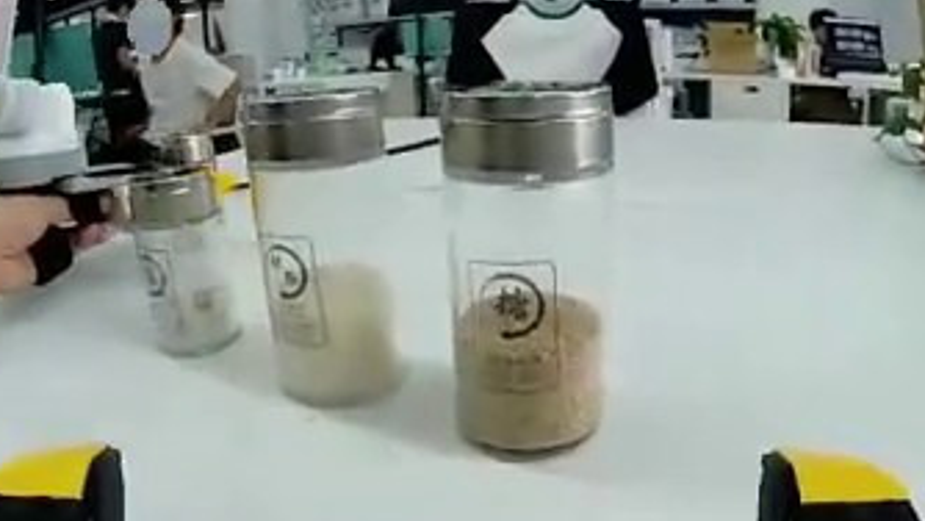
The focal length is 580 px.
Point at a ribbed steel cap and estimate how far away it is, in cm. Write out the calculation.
Position in the image: (522, 128)
Edge pixels: (444, 131), (610, 131)
Size in the image = 610 - 444 = 166 px
Actual size ≈ 4.8 cm
Distance = focal length · actual size / size in the image = 580 · 4.8 / 166 = 16.8 cm
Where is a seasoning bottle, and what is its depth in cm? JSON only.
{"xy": [178, 225], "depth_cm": 24.8}
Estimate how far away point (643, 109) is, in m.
1.231
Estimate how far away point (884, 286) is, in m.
0.271
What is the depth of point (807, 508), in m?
0.073
